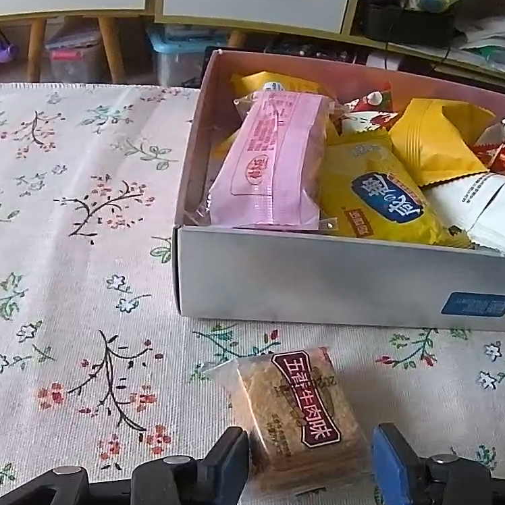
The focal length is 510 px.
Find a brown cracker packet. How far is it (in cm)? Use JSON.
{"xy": [306, 437], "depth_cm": 14.8}
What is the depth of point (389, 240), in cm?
19.6
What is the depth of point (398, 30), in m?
0.879
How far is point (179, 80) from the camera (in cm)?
96.4
